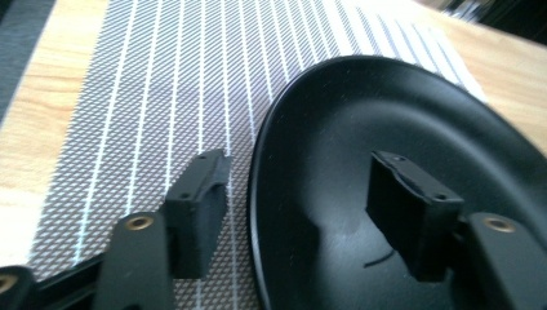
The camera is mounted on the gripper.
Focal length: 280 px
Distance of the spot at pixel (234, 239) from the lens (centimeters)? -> 11.1 cm.
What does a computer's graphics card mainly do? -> It mainly produces the images that are shown on the screen.
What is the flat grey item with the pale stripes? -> It looks like a woven placemat.
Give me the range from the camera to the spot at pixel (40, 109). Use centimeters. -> 11.2 cm.
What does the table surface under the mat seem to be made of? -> It seems to be made of light-coloured wood.
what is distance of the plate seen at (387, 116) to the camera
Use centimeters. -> 16.7 cm.
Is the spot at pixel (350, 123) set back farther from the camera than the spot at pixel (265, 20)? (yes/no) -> No.
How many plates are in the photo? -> There is one plate.
